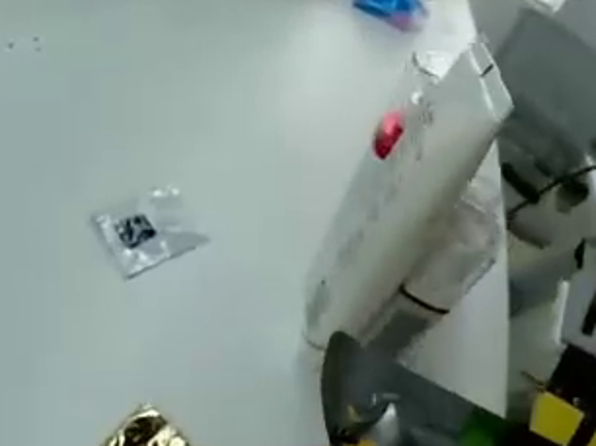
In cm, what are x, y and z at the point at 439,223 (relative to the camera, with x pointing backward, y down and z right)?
(-12.7, -0.1, 4.5)

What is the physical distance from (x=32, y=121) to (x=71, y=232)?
14.6 centimetres

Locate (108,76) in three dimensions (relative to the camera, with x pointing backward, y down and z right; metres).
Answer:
(-0.376, -0.155, -0.195)

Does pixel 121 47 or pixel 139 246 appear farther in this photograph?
pixel 121 47

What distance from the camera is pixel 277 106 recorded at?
16.05 inches

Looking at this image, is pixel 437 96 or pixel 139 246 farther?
pixel 139 246

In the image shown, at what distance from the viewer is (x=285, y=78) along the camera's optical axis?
0.45m

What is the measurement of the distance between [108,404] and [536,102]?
150.9 cm

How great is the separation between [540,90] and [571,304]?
139.4 centimetres

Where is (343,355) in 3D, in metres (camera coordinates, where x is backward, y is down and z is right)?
(-0.125, 0.042, 0.014)

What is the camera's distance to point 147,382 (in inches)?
7.78

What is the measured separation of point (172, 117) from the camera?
352mm

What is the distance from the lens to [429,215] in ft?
0.41

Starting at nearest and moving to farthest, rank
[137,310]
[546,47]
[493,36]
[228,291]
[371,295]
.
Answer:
[371,295], [137,310], [228,291], [546,47], [493,36]

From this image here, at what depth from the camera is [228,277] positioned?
0.26 m

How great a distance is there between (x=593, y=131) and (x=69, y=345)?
161.1cm

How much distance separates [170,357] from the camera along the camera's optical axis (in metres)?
0.21

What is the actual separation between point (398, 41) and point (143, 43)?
0.45m

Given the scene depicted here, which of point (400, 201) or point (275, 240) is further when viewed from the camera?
point (275, 240)

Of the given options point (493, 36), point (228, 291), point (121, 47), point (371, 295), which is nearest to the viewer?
point (371, 295)

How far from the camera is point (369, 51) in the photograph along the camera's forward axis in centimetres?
59.6

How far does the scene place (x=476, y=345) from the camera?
0.27 metres

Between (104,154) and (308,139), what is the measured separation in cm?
18.4
